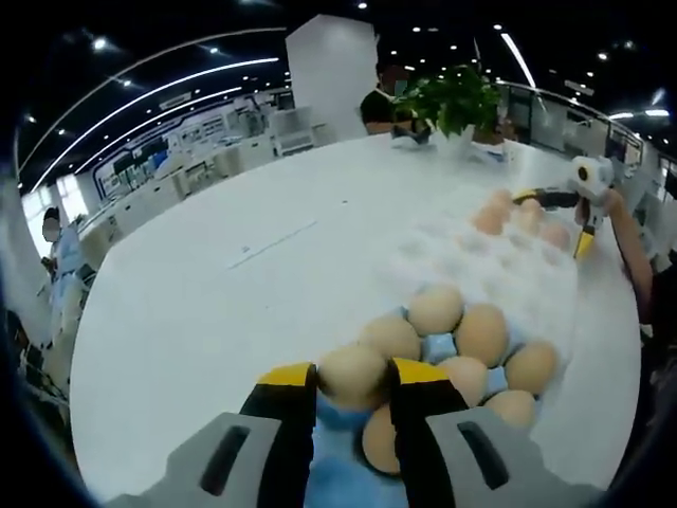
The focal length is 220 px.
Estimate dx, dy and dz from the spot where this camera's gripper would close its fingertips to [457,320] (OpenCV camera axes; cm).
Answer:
(8.6, -0.3, 2.6)

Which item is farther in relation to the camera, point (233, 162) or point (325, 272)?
point (233, 162)

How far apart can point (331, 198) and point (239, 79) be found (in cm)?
548.7

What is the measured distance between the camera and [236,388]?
15.9cm

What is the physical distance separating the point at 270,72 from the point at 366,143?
465.4cm

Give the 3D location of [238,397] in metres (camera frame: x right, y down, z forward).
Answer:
(-0.096, 0.123, 0.153)

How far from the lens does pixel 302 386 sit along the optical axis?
0.081 metres

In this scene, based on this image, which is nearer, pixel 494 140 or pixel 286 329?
pixel 286 329

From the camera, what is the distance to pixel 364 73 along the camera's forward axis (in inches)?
102.93

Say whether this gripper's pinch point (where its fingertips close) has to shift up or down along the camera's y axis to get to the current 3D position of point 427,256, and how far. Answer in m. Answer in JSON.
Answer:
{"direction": "up", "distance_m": 0.051}

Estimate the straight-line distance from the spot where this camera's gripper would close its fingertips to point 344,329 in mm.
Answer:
83

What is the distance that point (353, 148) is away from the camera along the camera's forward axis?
862 mm

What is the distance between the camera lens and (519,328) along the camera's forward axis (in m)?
0.138

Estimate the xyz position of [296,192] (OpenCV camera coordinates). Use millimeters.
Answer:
(-119, -154, 504)

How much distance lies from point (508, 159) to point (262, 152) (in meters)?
2.426

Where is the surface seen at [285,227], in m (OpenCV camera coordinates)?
(-0.108, -0.053, 0.377)

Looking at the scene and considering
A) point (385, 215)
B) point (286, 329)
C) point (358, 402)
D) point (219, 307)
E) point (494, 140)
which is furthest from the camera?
point (494, 140)

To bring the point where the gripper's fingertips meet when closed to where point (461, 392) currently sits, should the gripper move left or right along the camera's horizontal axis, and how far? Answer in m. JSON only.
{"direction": "right", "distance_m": 0.062}

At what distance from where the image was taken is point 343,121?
2.861 m

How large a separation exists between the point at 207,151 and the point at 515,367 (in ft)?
10.926

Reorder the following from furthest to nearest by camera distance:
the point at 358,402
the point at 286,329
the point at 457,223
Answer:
1. the point at 457,223
2. the point at 286,329
3. the point at 358,402

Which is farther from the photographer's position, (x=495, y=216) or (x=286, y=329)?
(x=495, y=216)

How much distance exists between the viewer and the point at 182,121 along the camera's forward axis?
359.1 cm

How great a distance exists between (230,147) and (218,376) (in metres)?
2.736

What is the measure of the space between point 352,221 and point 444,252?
0.570 ft

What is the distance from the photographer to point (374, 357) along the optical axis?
0.102 meters

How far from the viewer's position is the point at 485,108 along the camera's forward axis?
48.7 cm
